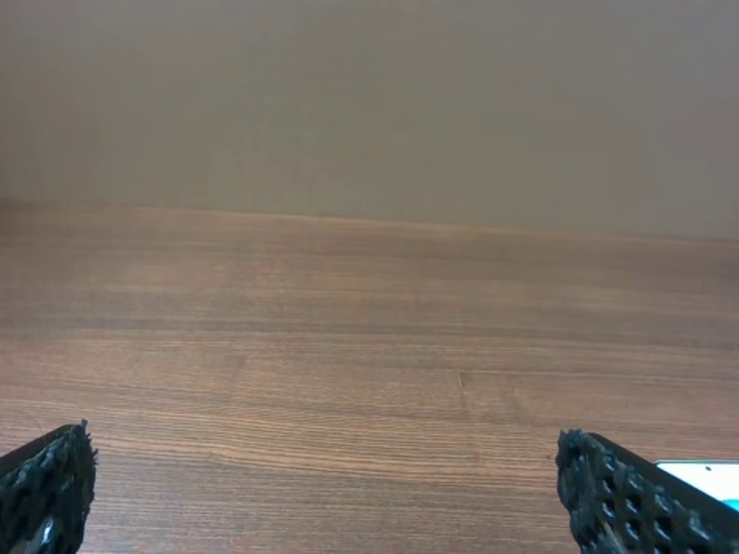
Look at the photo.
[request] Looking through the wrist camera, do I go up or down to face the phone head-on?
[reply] Down, toward the phone.
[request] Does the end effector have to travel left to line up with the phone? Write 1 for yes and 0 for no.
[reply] 0
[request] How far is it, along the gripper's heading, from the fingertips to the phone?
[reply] 13.9 cm forward.
